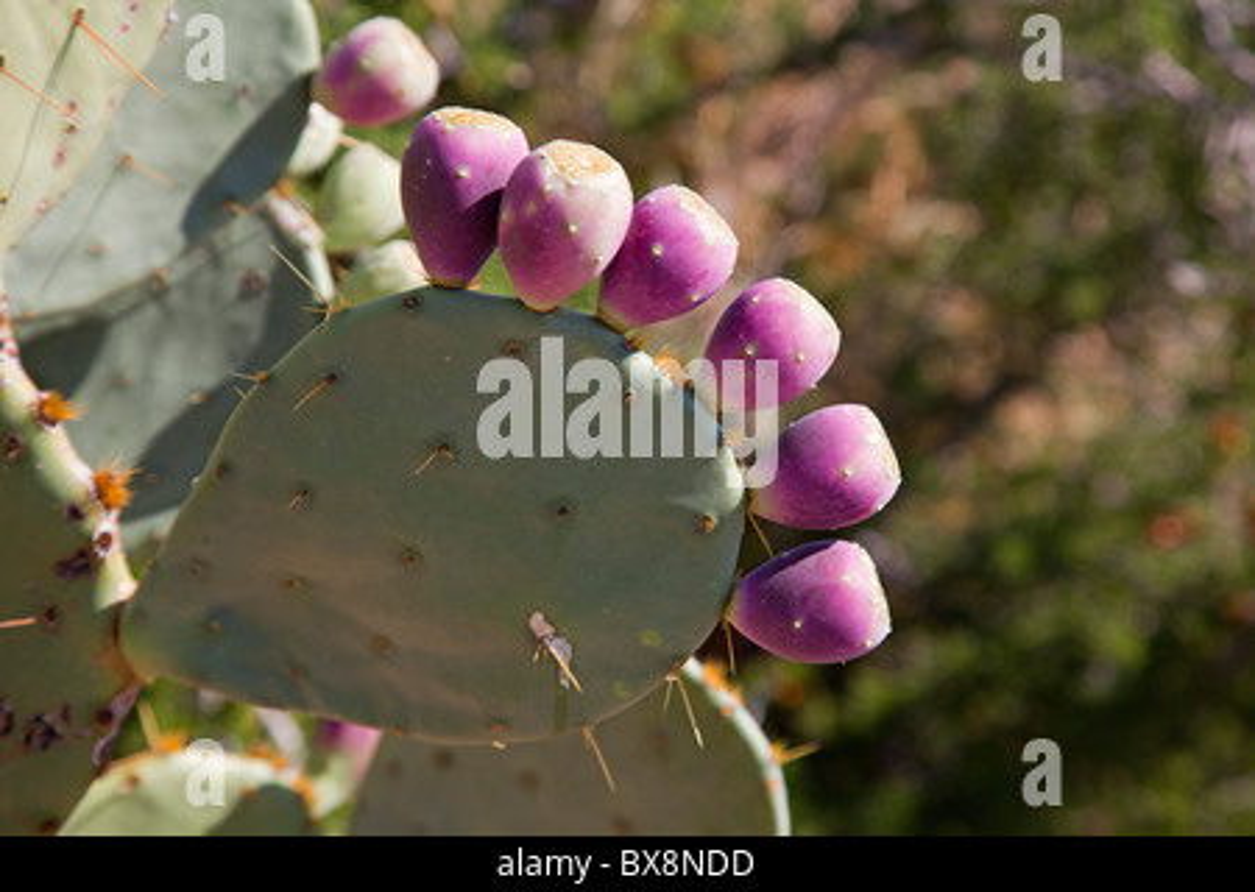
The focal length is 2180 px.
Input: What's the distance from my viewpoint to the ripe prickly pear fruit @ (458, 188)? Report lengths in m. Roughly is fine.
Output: around 0.73m
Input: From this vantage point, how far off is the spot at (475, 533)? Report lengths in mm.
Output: around 775mm
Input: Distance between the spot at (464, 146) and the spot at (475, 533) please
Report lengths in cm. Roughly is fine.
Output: around 14cm
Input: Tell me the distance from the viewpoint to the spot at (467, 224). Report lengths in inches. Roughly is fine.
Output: around 29in
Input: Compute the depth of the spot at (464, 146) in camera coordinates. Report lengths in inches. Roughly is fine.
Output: around 28in
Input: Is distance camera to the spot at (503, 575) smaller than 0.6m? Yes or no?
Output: no
